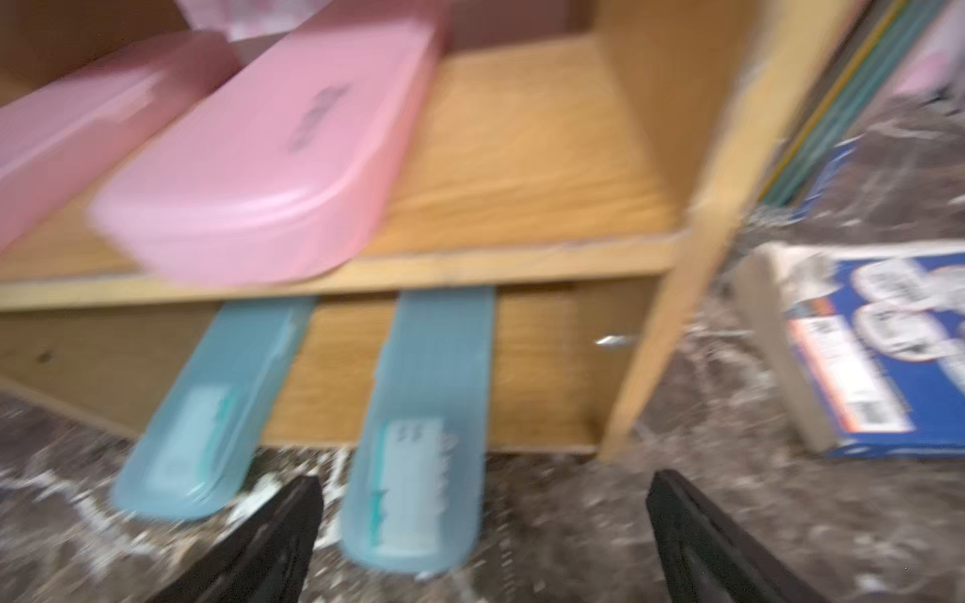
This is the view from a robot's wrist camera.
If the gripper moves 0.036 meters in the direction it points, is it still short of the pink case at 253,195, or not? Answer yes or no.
No

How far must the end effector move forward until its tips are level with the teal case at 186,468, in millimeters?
About 75 millimeters, forward only.

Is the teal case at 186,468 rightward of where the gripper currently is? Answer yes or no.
No

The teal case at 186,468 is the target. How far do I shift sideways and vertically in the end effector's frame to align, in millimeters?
It's 176 millimeters left and 85 millimeters down.

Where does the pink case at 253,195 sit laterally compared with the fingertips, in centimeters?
I'd say 5.3 centimeters left.

